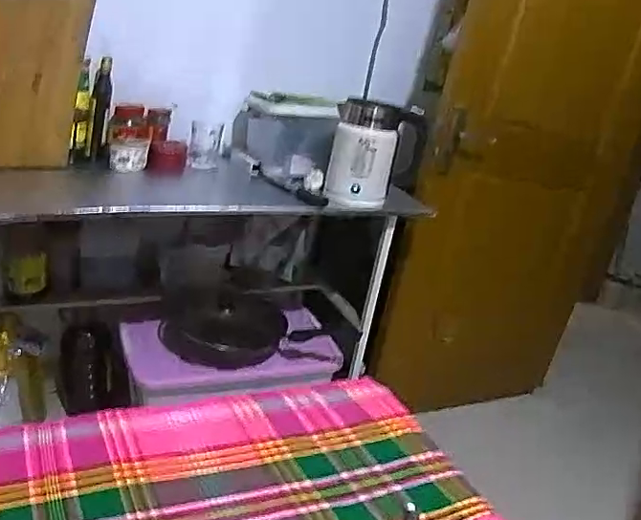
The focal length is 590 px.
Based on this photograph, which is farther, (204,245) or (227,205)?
(204,245)

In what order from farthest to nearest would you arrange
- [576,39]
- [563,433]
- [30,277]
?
[563,433] → [576,39] → [30,277]

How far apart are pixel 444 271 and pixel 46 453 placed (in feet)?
4.38

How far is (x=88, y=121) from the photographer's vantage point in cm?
139.8

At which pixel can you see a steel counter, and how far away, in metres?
(151,197), 1.208 metres

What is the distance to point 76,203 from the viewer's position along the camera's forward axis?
3.663 ft

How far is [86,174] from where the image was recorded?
1.33 meters

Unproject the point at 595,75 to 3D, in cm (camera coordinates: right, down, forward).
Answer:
(79.5, -61.2, 160.9)

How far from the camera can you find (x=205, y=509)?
1.501 feet

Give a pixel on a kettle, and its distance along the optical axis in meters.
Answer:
(362, 149), 1.309 meters

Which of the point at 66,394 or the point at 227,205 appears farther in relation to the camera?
the point at 66,394

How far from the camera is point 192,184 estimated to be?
4.435ft

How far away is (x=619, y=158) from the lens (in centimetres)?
181.7

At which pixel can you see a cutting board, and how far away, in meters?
[22, 77], 1.280 meters

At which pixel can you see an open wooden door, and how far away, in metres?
(543,135), 1.620 metres

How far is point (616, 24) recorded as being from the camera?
5.079 feet

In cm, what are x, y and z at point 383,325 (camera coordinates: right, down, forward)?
(18.2, 19.1, 170.1)

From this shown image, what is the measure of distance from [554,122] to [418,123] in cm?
53.3

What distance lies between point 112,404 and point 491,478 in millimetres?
1153

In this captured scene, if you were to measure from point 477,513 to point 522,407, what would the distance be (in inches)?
66.59

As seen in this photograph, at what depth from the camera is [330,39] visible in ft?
5.39
